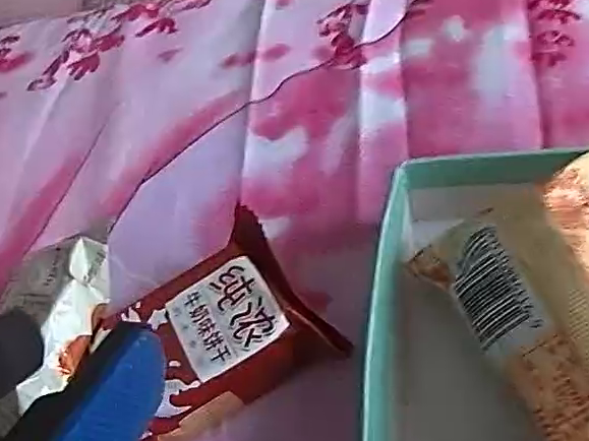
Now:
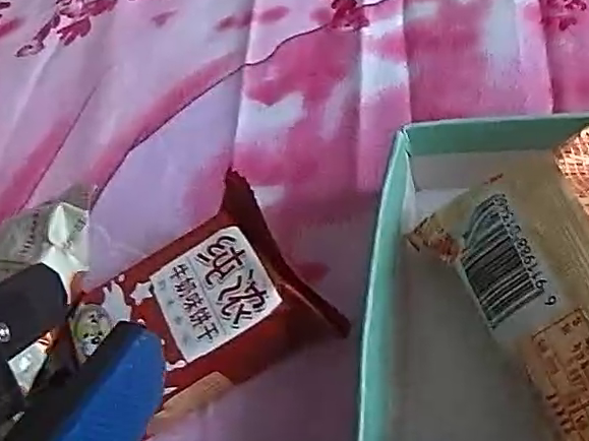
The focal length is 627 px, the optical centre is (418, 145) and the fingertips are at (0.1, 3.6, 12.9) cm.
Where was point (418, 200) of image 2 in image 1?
[415, 231]
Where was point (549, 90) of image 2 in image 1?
[538, 124]
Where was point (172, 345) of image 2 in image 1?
[187, 368]
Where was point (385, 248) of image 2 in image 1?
[384, 276]
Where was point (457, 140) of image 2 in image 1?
[450, 175]
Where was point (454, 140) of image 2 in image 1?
[447, 175]
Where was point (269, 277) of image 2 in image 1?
[277, 304]
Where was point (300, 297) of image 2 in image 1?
[306, 322]
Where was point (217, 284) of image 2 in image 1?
[228, 310]
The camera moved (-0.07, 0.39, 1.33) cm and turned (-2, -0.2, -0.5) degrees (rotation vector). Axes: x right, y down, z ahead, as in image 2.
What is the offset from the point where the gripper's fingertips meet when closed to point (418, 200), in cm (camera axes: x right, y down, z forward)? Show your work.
Match in image 1: (415, 231)
Lens distortion: small
Without the rotation = (415, 231) rotated by (2, 0.2, 0.5) degrees = (417, 209)
Shift in y = 209 - 200 = 9 px, too small to triangulate
Estimated depth ≈ 19.0 cm
Right of the camera = (x - centre x) × depth / focal length = (418 - 418) × 19.0 / 627 = 0.0 cm
Down from the camera = (y - centre y) × depth / focal length = (200 - 145) × 19.0 / 627 = 1.7 cm
Offset = (right, down, depth) - fingertips = (0.0, 1.7, 19.0) - (0.1, 3.6, 12.9) = (-0.1, -1.9, 6.1) cm
Would closing now pinch that exact spot? no
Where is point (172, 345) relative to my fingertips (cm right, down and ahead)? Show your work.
Match in image 1: (187, 368)
Lens distortion: large, but it mostly cancels out here
Without the rotation = (187, 368) rotated by (2, 0.2, 0.5) degrees = (190, 341)
Shift in x = 190 - 172 = 18 px
Pixels from centre = 190 - 418 = -228 px
Depth = (focal length × move right - pixels from centre × move ahead) / shift = (627 × (-0.07) - (-228) × 1.33) / 18 = (-43.89 - (-303.24)) / 18 = 259.35 / 18 = 14.4 cm
Right of the camera ≈ -6.2 cm
Down from the camera ≈ 5.1 cm
Offset = (right, down, depth) - fingertips = (-6.2, 5.1, 14.4) - (0.1, 3.6, 12.9) = (-6.3, 1.5, 1.5) cm
Would closing now pinch that exact spot? no
